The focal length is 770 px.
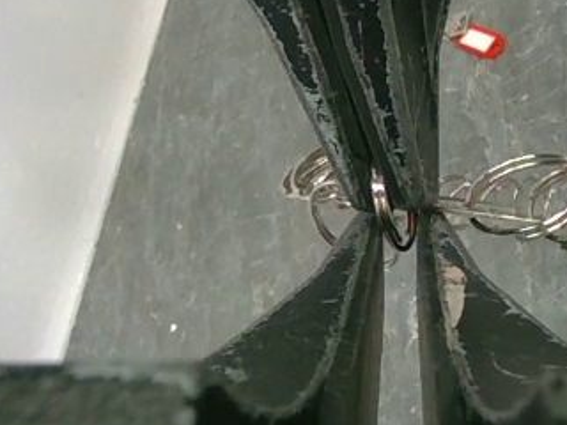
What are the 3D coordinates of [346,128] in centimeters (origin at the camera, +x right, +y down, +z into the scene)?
(1.0, -1.4, 12.3)

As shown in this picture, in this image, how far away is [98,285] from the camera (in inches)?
31.72

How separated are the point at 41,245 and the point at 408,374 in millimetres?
451

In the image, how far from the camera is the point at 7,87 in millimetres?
809

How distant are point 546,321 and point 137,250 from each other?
43.5 centimetres

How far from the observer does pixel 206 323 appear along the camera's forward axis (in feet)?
2.232

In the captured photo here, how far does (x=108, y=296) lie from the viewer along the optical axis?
0.787 metres

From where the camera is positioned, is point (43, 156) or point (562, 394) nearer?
point (562, 394)

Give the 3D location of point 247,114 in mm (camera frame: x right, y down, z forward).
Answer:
(-33, -95, 743)

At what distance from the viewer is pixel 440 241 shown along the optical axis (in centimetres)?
12.3

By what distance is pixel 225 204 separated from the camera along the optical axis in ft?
2.359

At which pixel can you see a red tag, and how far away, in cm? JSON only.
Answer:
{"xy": [475, 39], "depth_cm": 58.2}

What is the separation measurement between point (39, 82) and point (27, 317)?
0.239 metres

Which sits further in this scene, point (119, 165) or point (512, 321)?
point (119, 165)

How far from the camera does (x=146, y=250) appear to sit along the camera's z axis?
2.537 ft

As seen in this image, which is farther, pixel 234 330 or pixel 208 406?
pixel 234 330

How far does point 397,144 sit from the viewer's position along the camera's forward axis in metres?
0.122

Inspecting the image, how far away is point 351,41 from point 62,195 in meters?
0.773
